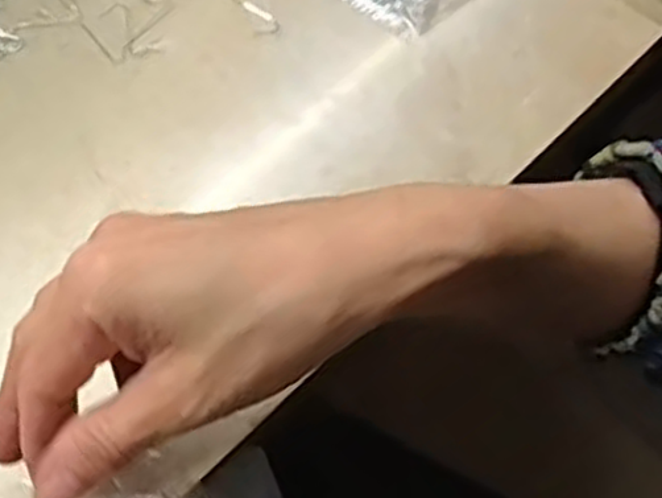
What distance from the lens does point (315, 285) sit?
0.807 ft

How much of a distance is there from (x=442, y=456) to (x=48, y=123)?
85.8 cm

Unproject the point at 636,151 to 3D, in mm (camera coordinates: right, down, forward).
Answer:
(90, -29, 303)

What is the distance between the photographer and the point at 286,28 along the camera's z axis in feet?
1.509

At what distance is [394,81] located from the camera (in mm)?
447

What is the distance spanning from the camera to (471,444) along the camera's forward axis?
1176mm

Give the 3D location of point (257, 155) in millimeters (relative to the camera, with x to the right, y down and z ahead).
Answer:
(-34, -42, 421)

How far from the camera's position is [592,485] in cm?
113.4

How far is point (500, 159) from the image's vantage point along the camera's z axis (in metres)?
0.431

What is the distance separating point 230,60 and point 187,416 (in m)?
0.240

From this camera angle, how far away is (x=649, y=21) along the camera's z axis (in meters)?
0.477

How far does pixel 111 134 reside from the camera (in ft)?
1.373

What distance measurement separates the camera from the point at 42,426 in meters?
0.264

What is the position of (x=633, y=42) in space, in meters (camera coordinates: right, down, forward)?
(0.137, -0.095, 0.471)
